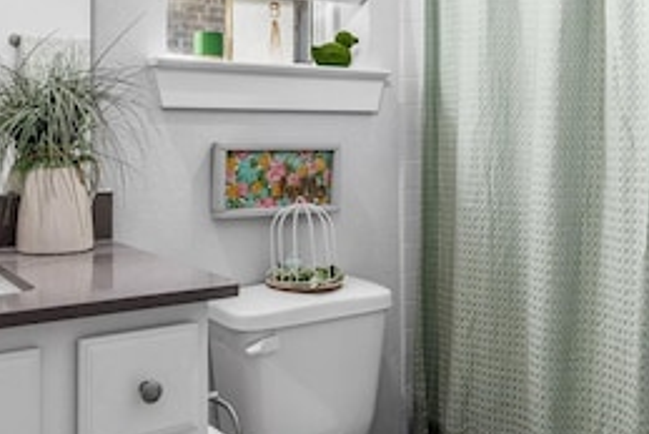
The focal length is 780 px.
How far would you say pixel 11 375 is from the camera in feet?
3.25

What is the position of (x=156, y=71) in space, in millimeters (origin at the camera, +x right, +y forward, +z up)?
(-363, 1641, 315)

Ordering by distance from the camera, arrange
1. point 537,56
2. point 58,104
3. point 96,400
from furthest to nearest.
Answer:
point 537,56
point 58,104
point 96,400

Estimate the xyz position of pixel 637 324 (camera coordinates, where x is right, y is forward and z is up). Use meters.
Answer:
(0.59, 1.53, -0.20)

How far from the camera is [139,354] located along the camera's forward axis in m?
1.10

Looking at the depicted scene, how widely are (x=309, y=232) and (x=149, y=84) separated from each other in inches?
21.4

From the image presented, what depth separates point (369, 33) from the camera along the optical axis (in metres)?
2.00

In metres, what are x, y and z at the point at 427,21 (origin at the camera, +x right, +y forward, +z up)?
(0.26, 2.00, 0.51)

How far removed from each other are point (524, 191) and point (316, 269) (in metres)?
0.49

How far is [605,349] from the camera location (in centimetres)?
163

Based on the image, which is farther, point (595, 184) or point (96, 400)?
point (595, 184)

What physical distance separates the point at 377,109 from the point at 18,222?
3.12 ft

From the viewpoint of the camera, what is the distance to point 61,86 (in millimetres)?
1450

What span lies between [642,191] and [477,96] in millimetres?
463

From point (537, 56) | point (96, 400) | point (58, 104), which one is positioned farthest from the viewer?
point (537, 56)

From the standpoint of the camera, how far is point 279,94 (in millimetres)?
1815

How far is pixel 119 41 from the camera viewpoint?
5.26 feet

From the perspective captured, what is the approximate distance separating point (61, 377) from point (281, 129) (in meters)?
0.95

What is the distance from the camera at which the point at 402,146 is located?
2.08 metres

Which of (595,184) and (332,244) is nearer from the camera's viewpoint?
(595,184)

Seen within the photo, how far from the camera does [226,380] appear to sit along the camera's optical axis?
1.63m

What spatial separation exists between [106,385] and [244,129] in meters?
0.85

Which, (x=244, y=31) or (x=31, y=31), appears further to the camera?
(x=244, y=31)
